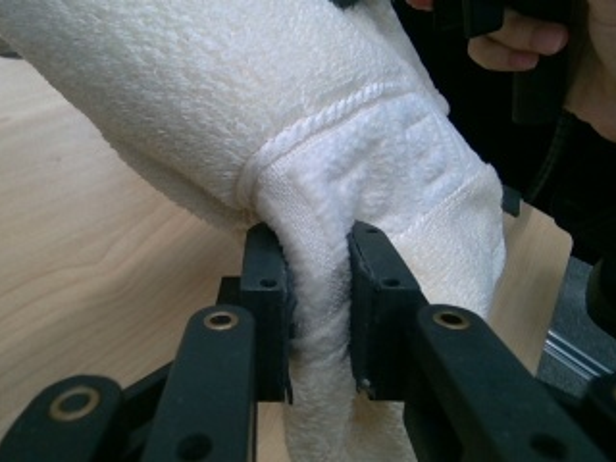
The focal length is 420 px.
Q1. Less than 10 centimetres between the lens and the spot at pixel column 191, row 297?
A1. no

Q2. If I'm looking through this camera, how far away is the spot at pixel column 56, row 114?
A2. about 32.5 centimetres

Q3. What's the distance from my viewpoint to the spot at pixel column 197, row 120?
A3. about 9.2 centimetres

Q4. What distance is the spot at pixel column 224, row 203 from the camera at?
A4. about 11.5 centimetres

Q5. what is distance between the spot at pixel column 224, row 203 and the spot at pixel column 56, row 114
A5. about 29.2 centimetres

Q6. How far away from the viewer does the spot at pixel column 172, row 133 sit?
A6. about 9.3 centimetres

